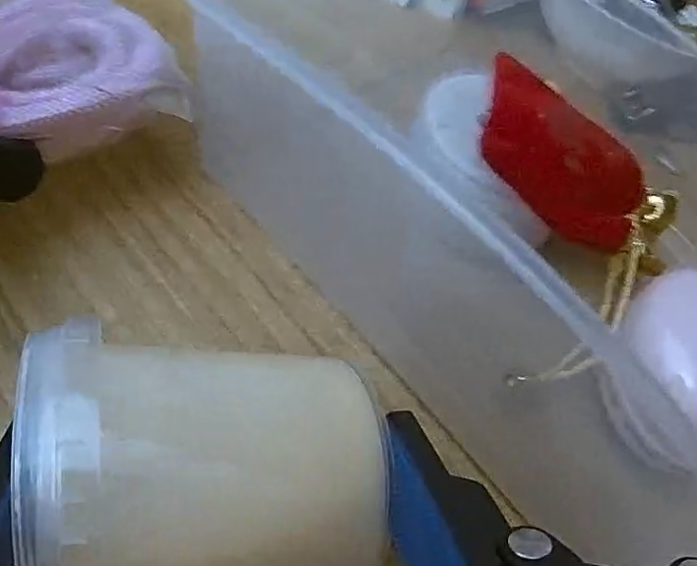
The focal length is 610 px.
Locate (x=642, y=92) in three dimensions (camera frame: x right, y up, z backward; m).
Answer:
(0.125, 0.075, -0.222)

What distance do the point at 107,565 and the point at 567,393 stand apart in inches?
3.72

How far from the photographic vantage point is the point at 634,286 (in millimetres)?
198

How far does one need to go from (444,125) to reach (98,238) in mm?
120

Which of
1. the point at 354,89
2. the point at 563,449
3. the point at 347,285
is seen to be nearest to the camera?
the point at 563,449

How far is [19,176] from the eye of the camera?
0.483ft

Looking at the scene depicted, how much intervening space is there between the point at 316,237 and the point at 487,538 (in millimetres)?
110

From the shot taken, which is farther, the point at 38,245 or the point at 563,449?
the point at 38,245

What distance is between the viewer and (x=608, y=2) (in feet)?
0.69

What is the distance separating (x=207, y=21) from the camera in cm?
14.8

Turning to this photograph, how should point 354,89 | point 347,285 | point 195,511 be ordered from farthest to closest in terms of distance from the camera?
point 354,89
point 347,285
point 195,511

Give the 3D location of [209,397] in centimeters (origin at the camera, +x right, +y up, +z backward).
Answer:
(-2.3, -1.9, -9.9)

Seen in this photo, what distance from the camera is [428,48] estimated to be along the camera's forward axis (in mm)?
272

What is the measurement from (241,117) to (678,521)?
153mm

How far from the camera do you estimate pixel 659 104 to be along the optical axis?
219mm

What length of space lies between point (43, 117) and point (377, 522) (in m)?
0.13

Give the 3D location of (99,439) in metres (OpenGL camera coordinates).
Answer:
(-0.037, -0.024, -0.084)

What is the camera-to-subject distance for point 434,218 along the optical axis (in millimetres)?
127

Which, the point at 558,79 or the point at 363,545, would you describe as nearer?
the point at 363,545

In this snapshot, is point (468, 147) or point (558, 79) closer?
point (468, 147)

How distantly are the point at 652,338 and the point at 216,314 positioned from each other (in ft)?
0.44

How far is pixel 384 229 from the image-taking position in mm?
145

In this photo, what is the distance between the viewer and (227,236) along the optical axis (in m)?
0.20
